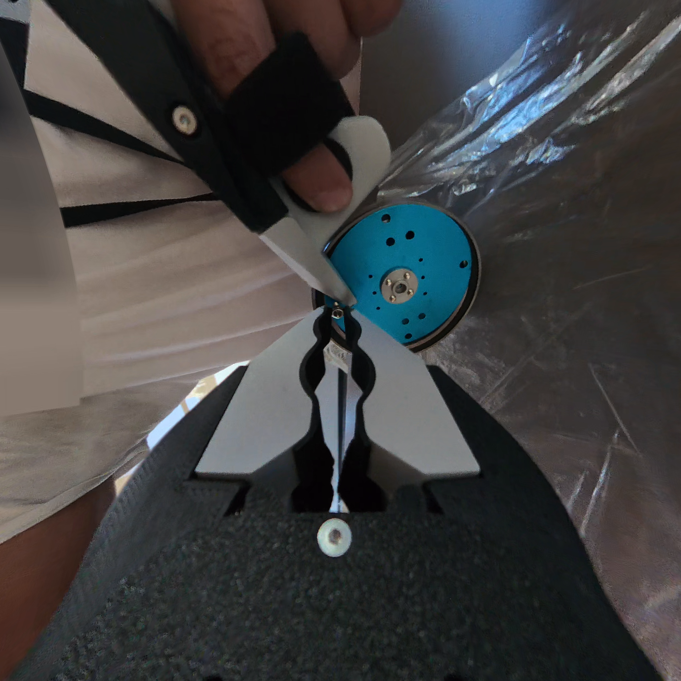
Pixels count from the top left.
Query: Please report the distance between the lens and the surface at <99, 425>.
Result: About 26.0cm
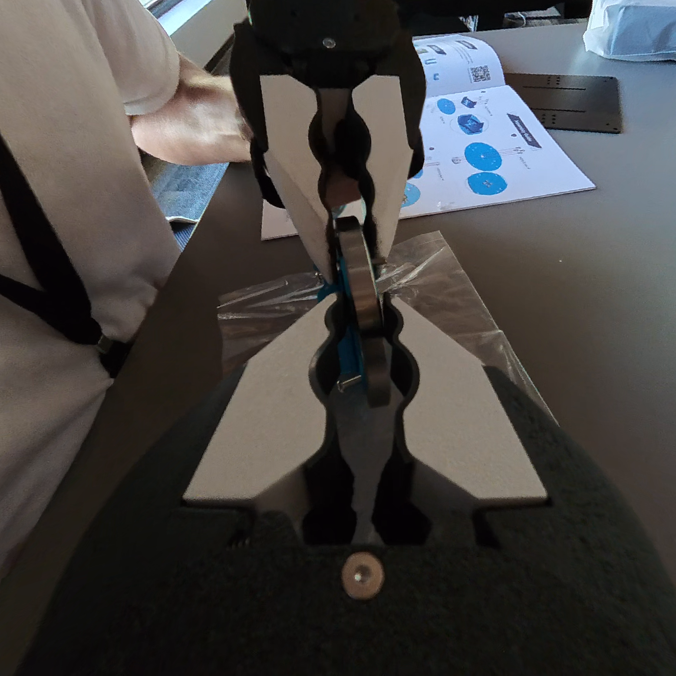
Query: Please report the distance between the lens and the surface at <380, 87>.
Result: About 16.7cm
